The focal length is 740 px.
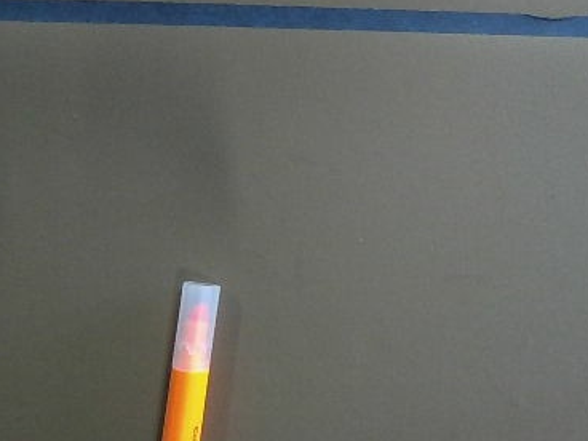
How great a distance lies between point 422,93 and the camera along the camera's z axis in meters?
0.327

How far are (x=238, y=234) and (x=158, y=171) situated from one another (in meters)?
0.043

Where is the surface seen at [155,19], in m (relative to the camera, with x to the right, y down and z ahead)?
(-0.060, -0.087, 0.328)

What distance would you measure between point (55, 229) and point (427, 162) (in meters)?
0.163

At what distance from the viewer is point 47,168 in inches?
12.88

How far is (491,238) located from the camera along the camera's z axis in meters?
0.326

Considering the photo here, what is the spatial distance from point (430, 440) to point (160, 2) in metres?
0.225

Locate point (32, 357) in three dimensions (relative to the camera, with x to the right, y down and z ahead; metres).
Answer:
(-0.109, 0.057, 0.326)

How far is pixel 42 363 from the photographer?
326 millimetres

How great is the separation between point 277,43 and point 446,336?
14.9 cm

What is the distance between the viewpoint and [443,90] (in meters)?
0.327

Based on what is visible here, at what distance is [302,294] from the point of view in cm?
32.7

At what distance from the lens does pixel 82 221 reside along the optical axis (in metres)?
0.327

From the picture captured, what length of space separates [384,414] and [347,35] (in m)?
0.168

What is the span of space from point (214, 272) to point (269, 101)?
0.078m

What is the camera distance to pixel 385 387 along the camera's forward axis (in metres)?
0.326

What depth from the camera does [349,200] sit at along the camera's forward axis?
12.87 inches

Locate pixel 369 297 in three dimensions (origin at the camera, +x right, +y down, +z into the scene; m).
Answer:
(0.033, 0.034, 0.326)
